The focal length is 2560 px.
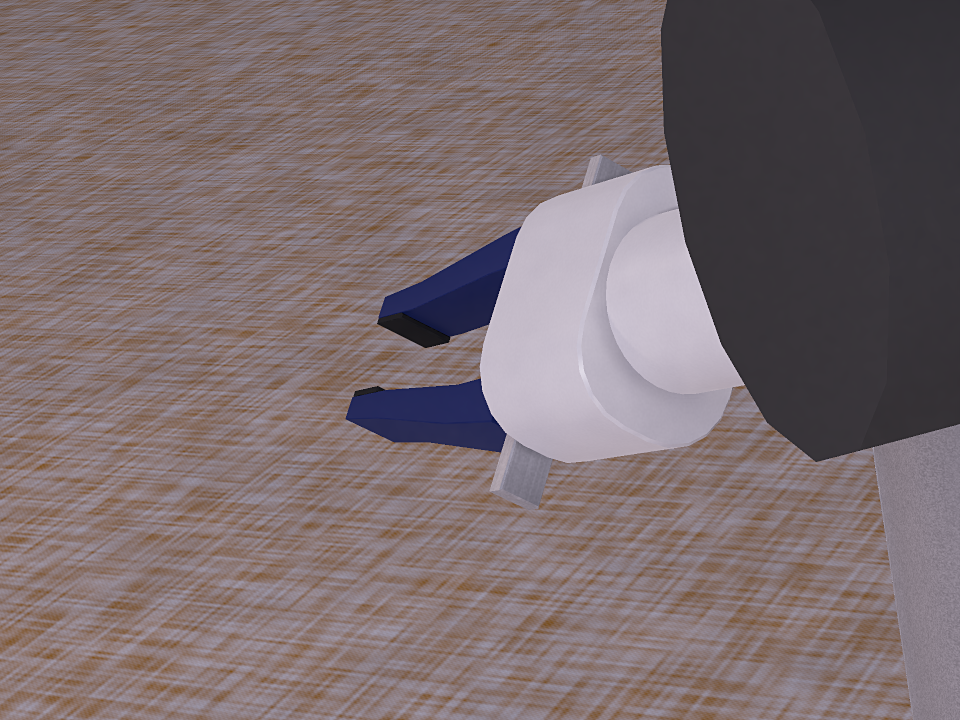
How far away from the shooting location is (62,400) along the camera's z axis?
1730 mm

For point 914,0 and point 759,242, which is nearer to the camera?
point 914,0

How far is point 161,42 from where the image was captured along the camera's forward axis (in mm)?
2756

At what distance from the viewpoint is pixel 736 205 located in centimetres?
35.6

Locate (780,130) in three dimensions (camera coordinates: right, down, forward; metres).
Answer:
(0.039, -0.030, 0.333)

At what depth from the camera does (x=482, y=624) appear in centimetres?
131.9

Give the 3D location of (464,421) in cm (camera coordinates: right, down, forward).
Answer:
(-0.4, 1.7, 72.5)

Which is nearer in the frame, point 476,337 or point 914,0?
point 914,0

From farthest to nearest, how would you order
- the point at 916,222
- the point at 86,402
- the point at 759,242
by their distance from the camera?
the point at 86,402 > the point at 759,242 > the point at 916,222

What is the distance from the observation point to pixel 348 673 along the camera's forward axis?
1.288 metres

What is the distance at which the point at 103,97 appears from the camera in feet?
8.372

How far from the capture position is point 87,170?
2.293 metres

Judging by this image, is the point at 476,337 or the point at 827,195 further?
the point at 476,337

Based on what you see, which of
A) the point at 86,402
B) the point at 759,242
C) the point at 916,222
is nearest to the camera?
the point at 916,222

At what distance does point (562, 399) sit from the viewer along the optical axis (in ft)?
2.207

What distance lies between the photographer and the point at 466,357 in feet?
5.568

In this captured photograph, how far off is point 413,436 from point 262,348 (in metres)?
0.997

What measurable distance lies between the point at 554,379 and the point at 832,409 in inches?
13.17

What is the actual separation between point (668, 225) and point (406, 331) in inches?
6.58

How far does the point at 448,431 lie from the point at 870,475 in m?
0.718

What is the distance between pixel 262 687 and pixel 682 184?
942 millimetres

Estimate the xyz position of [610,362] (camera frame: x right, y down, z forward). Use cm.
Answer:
(3.4, 0.1, 66.7)

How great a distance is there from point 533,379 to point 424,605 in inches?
26.87
